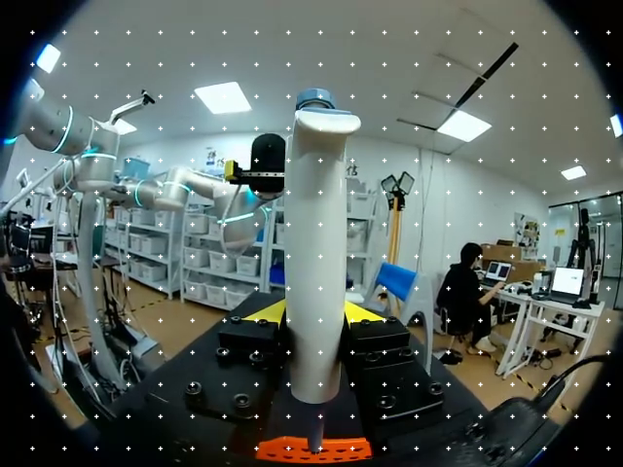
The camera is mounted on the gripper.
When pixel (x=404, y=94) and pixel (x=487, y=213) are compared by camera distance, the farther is pixel (x=487, y=213).
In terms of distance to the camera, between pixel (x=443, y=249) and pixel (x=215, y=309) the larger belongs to pixel (x=443, y=249).
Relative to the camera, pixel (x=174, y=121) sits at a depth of 2.4 m.
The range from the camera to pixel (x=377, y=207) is 2.3 m.
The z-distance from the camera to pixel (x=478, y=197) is 2.7 m.
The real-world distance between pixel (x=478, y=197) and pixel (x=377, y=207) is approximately 2.2 m.
